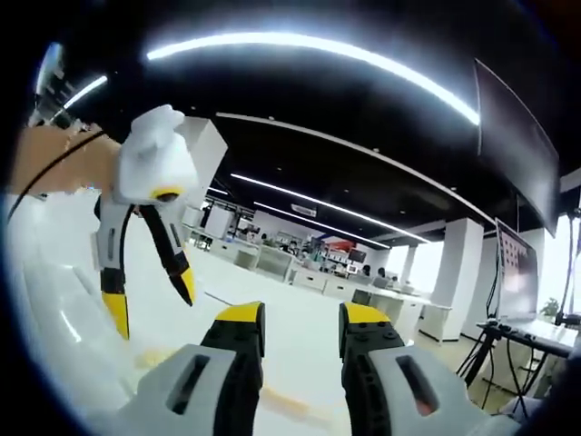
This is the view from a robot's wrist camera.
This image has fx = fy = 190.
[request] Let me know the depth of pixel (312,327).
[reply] Pixel (312,327) sits about 47.0 cm away.
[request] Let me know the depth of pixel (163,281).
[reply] Pixel (163,281) sits about 37.0 cm away.
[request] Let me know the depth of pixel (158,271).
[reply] Pixel (158,271) sits about 41.1 cm away.
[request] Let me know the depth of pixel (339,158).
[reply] Pixel (339,158) sits about 301.2 cm away.
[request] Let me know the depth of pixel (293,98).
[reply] Pixel (293,98) sits about 205.1 cm away.
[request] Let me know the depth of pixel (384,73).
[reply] Pixel (384,73) sits about 130.0 cm away.
